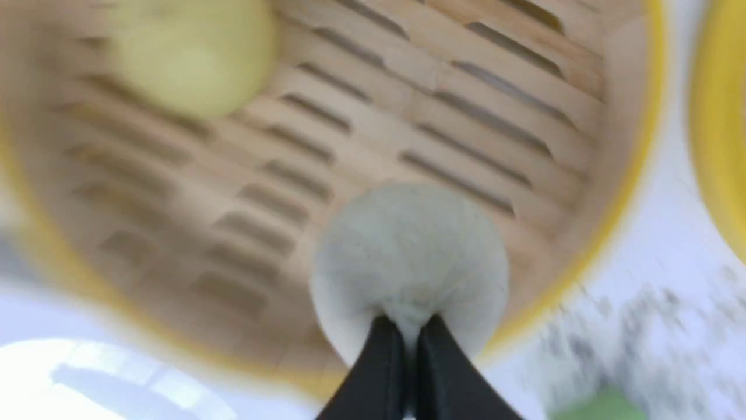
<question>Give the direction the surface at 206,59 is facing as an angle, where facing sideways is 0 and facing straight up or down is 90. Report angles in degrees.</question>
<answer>88</answer>
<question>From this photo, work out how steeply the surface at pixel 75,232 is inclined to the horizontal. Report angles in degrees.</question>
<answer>53</answer>
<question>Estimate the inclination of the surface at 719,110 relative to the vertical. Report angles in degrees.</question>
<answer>86</answer>
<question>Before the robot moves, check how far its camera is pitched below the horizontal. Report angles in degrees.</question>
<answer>84</answer>
